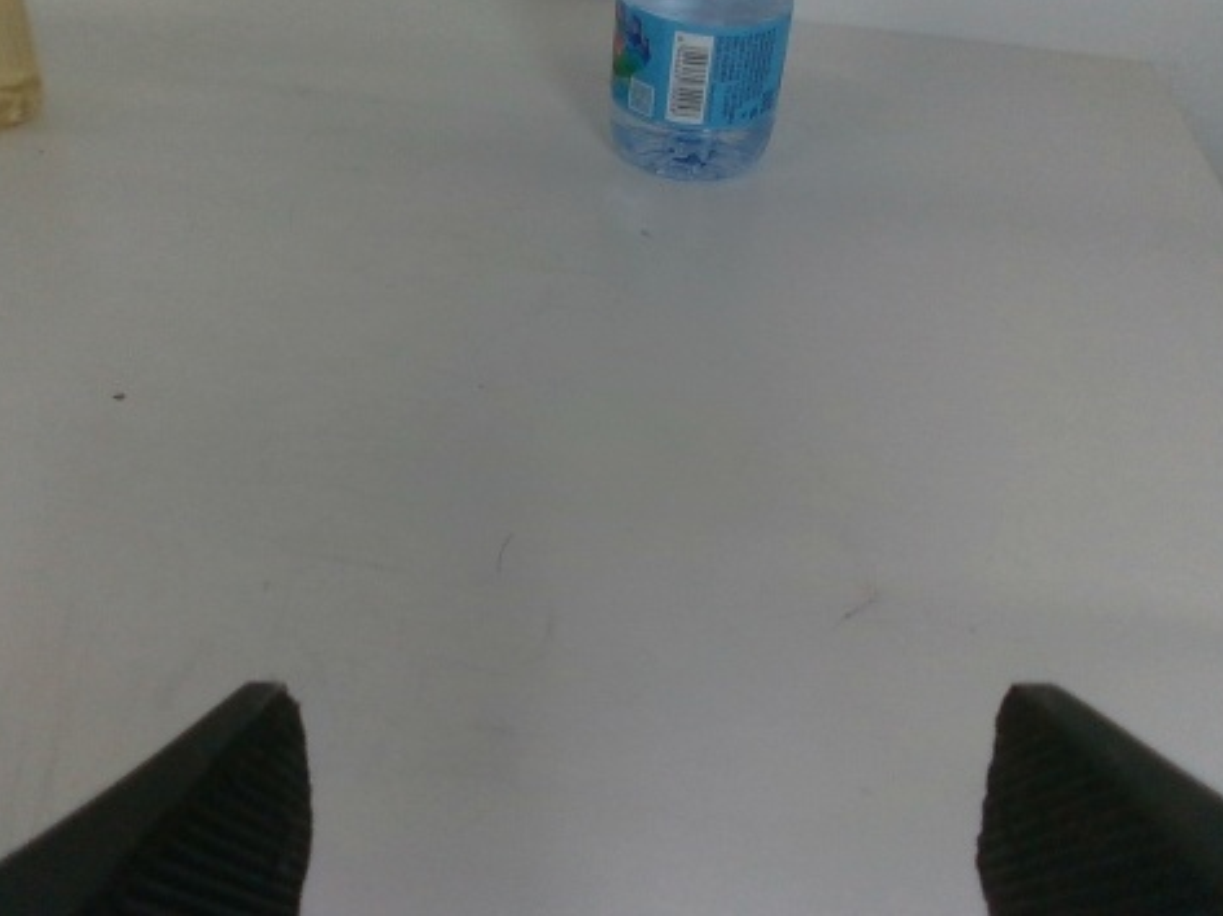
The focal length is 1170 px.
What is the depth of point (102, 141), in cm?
45.8
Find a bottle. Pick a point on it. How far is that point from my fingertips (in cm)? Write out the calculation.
Where the fingertips would meet: pixel (657, 761), depth ≈ 11.9 cm
Bottle: pixel (699, 32), depth ≈ 43.2 cm
Ahead = object depth − fingertip depth = 43.2 − 11.9 = 31.3 cm
Right of the fingertips ≈ 3.3 cm
Down from the fingertips ≈ -18.5 cm
Straight-line distance = √(ahead² + right² + down²) = √(31.3² + 3.3² + (-18.5)²) = 36.5 cm
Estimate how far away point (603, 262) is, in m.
0.420
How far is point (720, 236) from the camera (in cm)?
44.0
